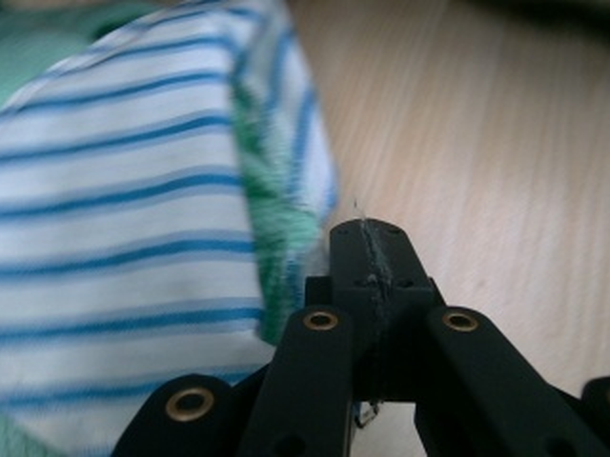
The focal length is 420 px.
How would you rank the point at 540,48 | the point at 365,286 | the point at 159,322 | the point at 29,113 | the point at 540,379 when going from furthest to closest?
the point at 540,48
the point at 29,113
the point at 159,322
the point at 365,286
the point at 540,379

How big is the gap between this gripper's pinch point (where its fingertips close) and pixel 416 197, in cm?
4.0

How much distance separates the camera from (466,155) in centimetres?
14.8

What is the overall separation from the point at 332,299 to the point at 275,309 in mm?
25

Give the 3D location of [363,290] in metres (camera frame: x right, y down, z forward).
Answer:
(0.011, 0.012, 0.077)

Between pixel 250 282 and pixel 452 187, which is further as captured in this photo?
pixel 452 187

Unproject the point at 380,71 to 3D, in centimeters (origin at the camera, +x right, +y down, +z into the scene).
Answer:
(3.0, -6.2, 16.0)

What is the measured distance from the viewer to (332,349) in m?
0.06

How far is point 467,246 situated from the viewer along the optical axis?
13.5cm

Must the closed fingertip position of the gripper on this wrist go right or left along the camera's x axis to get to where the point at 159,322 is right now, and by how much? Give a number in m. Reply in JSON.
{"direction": "left", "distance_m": 0.050}

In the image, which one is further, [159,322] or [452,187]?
[452,187]

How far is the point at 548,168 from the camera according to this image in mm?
147

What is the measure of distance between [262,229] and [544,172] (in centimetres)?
11.0

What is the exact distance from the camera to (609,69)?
0.17 metres

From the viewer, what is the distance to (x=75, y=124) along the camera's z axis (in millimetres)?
133

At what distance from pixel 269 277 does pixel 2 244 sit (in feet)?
0.22

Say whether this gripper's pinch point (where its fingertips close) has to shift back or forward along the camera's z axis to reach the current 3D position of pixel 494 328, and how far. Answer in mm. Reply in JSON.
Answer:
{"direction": "back", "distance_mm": 46}

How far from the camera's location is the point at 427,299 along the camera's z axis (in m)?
0.07

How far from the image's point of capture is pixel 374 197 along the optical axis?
140 mm

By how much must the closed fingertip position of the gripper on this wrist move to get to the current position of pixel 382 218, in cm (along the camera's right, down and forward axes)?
(1.0, -1.1, 2.5)

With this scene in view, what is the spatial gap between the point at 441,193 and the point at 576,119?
0.07 m

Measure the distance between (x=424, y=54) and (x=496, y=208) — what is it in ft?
0.23

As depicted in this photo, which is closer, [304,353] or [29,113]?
[304,353]

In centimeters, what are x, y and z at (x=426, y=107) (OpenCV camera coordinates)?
(4.6, -4.6, 15.5)

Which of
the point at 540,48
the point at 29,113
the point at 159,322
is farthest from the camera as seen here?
the point at 540,48

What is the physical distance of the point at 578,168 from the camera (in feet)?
0.49
